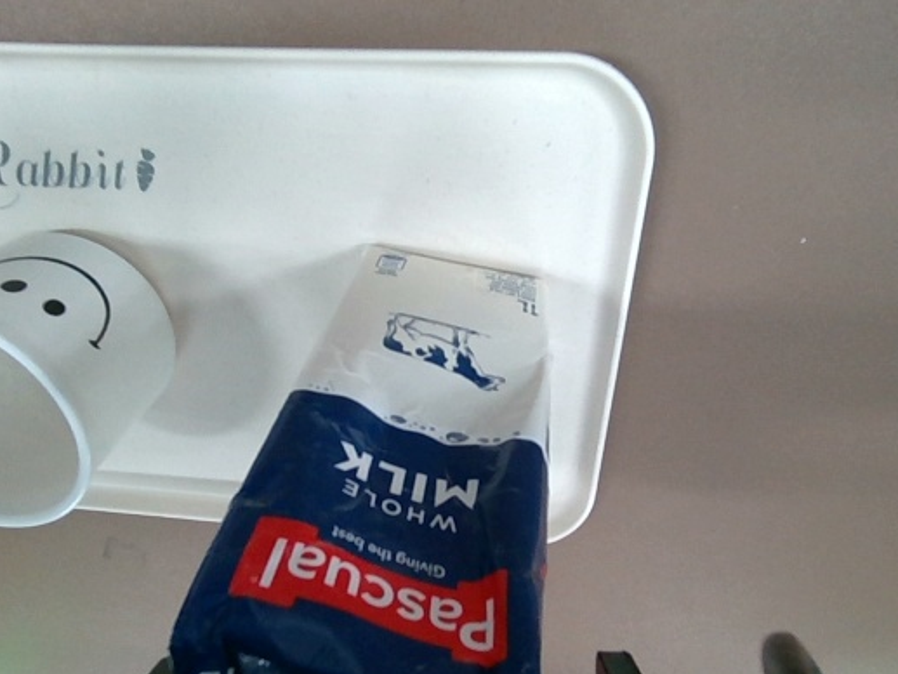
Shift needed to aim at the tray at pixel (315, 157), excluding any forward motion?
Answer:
3.6 centimeters left and 14.8 centimeters up
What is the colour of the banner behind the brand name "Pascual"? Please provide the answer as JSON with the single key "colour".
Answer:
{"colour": "red"}
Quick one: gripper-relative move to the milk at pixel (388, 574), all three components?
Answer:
0.0 centimeters left, 3.1 centimeters up and 2.3 centimeters back
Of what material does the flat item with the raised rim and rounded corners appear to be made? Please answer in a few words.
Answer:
Smooth, rigid plastic
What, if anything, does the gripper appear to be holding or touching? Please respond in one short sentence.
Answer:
The gripper appears to be holding a carton of Pascual whole milk.
